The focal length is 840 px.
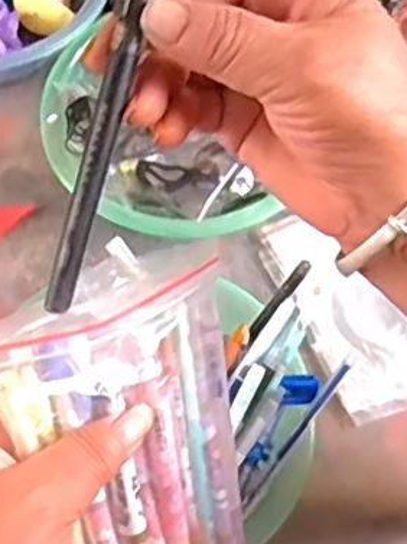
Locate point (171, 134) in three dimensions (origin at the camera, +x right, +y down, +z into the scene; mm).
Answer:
(-11, -46, 288)

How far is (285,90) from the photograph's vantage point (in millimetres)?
270

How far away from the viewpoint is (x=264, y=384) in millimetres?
541

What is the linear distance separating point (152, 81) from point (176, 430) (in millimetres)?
131

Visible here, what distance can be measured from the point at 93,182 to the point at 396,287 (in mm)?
123

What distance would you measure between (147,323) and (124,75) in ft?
0.288

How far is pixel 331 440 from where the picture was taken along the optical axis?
0.638m

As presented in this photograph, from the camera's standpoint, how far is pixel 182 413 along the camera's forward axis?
32.5 cm

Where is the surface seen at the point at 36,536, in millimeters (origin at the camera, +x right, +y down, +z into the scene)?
(-54, 85, 260)

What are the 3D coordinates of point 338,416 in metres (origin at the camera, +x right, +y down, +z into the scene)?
(0.104, 0.113, 0.649)

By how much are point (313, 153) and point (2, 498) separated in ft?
0.503

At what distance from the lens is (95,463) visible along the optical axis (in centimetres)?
28.4

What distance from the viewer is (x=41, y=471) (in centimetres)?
27.3

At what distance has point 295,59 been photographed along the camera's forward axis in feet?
0.876

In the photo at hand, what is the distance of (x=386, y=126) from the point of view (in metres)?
0.275

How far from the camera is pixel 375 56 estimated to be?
277mm
